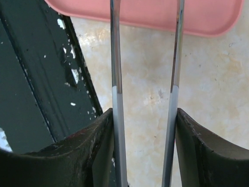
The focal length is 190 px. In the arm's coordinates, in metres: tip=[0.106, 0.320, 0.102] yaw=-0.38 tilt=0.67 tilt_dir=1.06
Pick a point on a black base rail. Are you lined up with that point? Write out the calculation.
Black base rail: pixel (19, 66)
Where the gripper would land if lowered vertically: (139, 87)
Gap right in the picture ≈ -0.135 m
Gap up in the picture ≈ 0.028 m
Picture right, in the arm's axes = (cos(yaw), sin(yaw)) = (cos(-0.38), sin(-0.38)) = (0.929, -0.371)
Picture up, in the arm's axes = (-sin(yaw), cos(yaw)) = (0.371, 0.929)
Move = gap right × picture right + gap up × picture up = -0.135 × (0.929, -0.371) + 0.028 × (0.371, 0.929) = (-0.115, 0.076) m
Goal = tip + move = (0.106, 0.320) + (-0.115, 0.076) = (-0.009, 0.396) m
Distance to move = √((-0.115)² + 0.076²) = 0.138 m
Lined up (within 0.02 m)? 0.138 ≥ 0.02, so no
